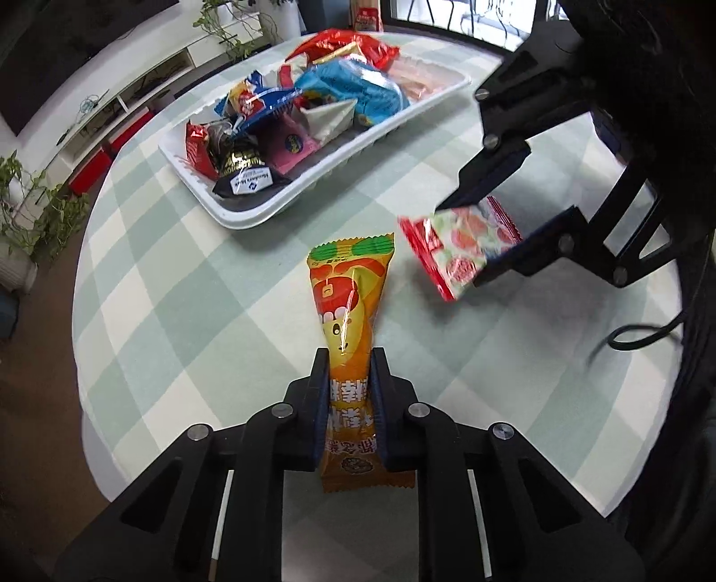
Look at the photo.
[request] Where in the image do you see an orange snack packet, and how far from the camera (in millimetres)?
[reply] 346,308, 123 millimetres
[request] What depth does the camera see the surface at 181,78 at in millimetres? Digits only.
[reply] 1340
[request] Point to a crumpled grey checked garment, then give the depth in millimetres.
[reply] no crumpled grey checked garment in view
[request] Work out how far the surface at 389,425 is from the checked worktop at 187,287. I need it in millimetres. Digits only.
[reply] 168
[request] Guess how far the surface at 341,92 is from the lens. I need it in millimetres. Digits only.
[reply] 196
[request] How far is the white tray at 325,165 from where the picture was taken in millimetres? Digits only.
[reply] 170
[request] Please report the distance between the lens and the red-and-white candy packet at 461,243. I need it in millimetres. Digits only.
[reply] 133
